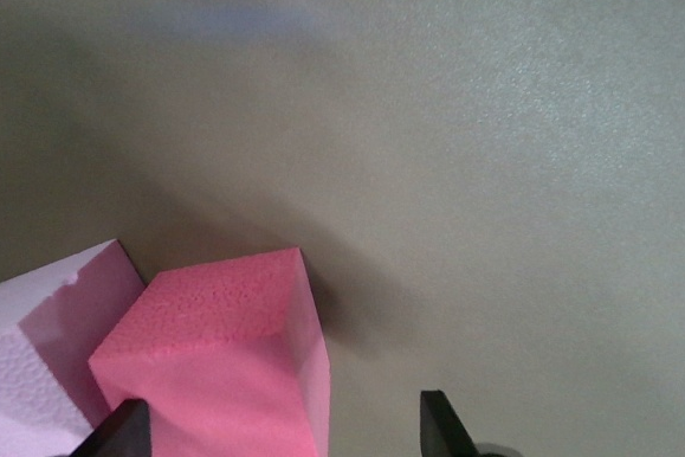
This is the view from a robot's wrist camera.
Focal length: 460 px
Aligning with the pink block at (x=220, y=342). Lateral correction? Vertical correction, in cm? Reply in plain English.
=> The end effector points straight at the pink block at (x=220, y=342) after shifting 1.7 cm to the left and 3.1 cm up.
